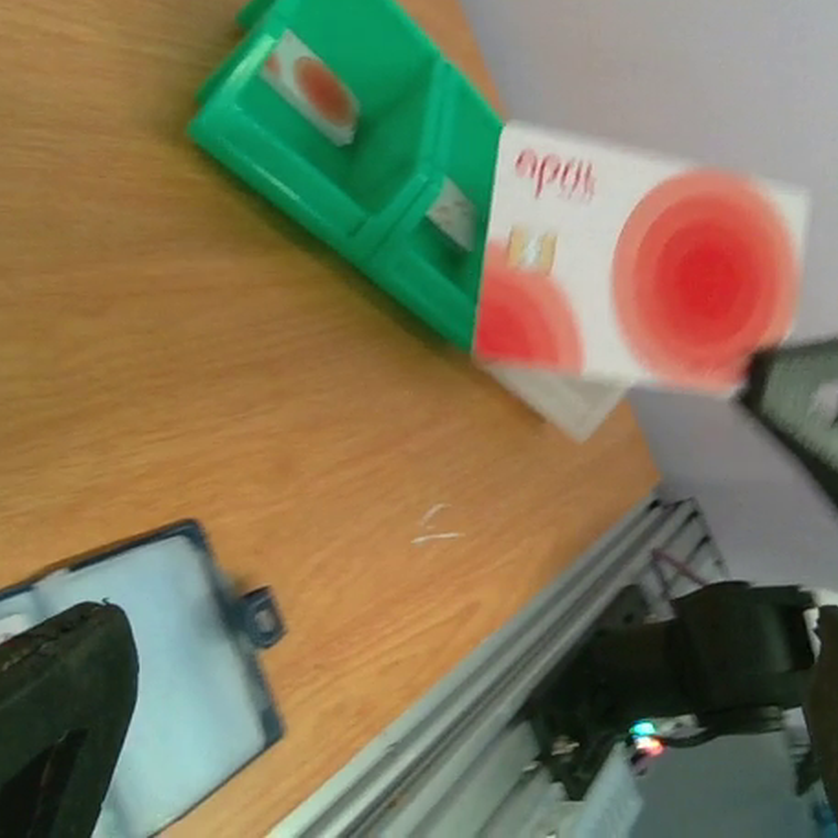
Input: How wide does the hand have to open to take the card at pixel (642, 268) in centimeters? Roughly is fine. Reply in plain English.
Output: The card at pixel (642, 268) is roughly 5 centimeters across.
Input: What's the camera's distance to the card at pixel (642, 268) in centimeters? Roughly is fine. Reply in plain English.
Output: The range from the camera to the card at pixel (642, 268) is 17 centimeters.
